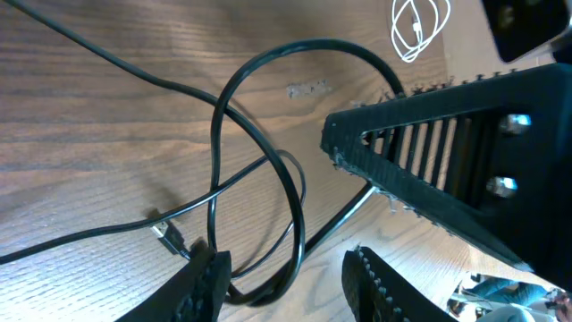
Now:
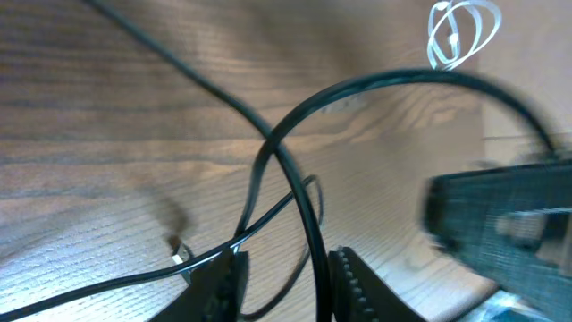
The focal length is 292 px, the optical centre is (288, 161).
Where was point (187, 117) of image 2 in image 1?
[165, 102]
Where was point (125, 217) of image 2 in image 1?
[116, 187]
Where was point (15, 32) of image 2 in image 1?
[14, 33]
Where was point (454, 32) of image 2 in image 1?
[417, 20]
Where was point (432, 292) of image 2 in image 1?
[405, 260]
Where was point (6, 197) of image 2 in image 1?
[16, 169]
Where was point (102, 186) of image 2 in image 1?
[95, 161]
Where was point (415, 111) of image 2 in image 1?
[380, 94]
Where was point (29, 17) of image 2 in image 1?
[25, 20]
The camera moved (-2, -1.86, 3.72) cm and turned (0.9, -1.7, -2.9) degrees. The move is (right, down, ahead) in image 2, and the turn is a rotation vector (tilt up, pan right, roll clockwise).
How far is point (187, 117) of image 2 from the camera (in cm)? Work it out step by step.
Match in image 1: (165, 102)
Lens distortion: small
With the camera's turn undone = (165, 102) rotated by (-0.9, 1.7, 2.9) degrees = (178, 102)
Shift in y = 102 − 117 = -15 px
Pixels from centre = 102 − 161 = -59 px
Depth = (focal length × move down − pixels from centre × move ahead) / shift = (292 × (-1.86) − (-59) × 3.72) / (-15) = (-543.12 − (-219.48)) / (-15) = -323.64 / (-15) = 21.6 cm
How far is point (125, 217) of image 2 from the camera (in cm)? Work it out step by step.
Match in image 1: (116, 187)
Lens distortion: small
With the camera's turn undone = (116, 187) rotated by (-0.9, 1.7, 2.9) degrees = (126, 183)
Shift in y = 183 − 217 = -34 px
Pixels from centre = 183 − 161 = 22 px
Depth = (focal length × move down − pixels from centre × move ahead) / shift = (292 × (-1.86) − 22 × 3.72) / (-34) = (-543.12 − 81.84) / (-34) = -624.96 / (-34) = 18.4 cm
